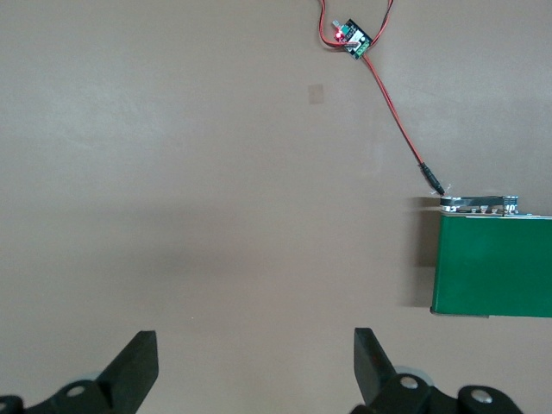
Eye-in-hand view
The distance from the camera to point (22, 345) is 626 mm.
Along the camera's viewing axis, point (282, 166) is 545 mm out.
Looking through the camera, point (278, 370) is about 605 mm away.
Point (235, 95) sits 529 mm from the camera.
The estimated distance from point (285, 210) to point (278, 370) is 296 mm.
Relative to the camera, point (431, 317) sits at a depth of 572 mm.
From the viewpoint of this photo, point (445, 53) is 500 mm away.
Measured from the camera, point (285, 210) is 556 mm away.
